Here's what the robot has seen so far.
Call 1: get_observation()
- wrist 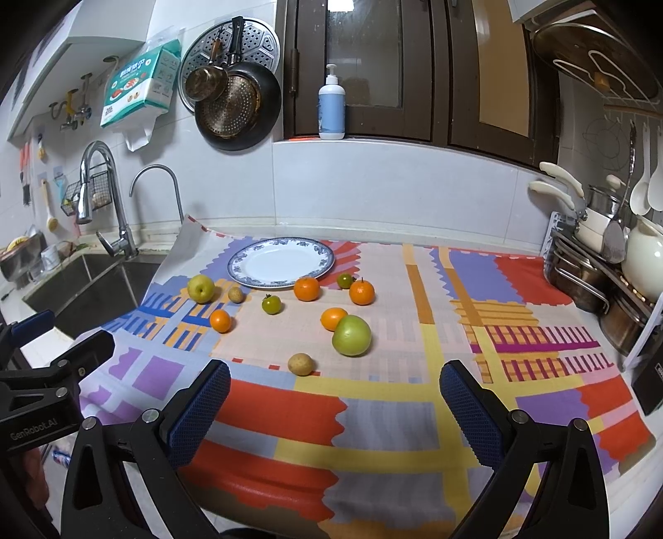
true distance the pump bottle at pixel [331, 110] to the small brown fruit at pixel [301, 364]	49.2 centimetres
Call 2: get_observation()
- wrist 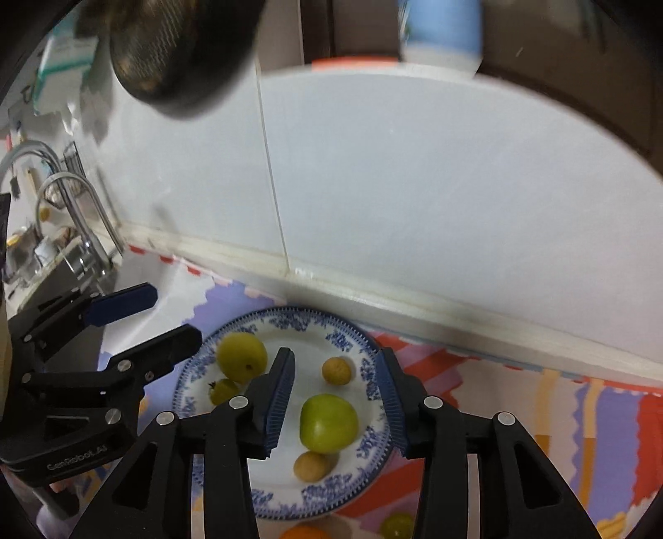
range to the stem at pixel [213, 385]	20.1 centimetres
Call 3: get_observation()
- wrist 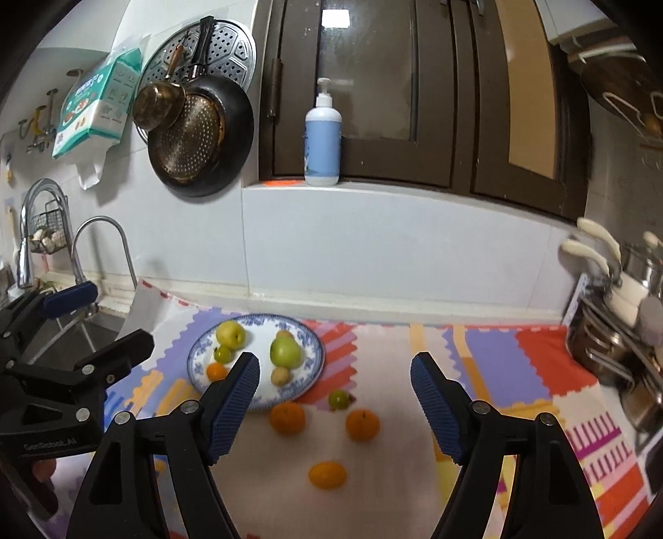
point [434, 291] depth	43.6 centimetres
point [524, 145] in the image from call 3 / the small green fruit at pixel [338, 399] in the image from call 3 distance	56.7 centimetres
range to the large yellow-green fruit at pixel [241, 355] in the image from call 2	20.5 centimetres
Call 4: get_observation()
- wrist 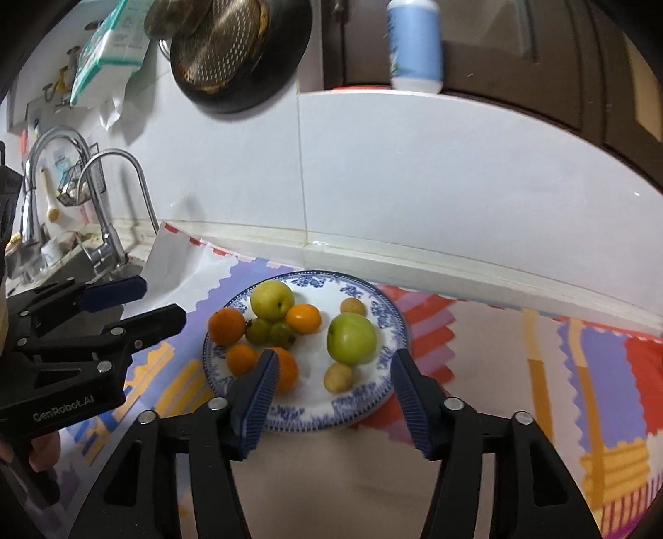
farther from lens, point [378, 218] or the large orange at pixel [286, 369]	point [378, 218]
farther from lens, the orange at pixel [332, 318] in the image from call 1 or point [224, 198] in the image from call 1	point [224, 198] in the image from call 1
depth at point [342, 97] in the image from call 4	21.7 centimetres
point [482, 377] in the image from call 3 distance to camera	34.1 centimetres
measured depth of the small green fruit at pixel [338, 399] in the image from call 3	29.2 centimetres
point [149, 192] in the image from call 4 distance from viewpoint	40.9 centimetres
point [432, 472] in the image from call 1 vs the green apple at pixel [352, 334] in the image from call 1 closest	point [432, 472] in the image from call 1
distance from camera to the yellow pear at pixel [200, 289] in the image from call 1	37.3 centimetres
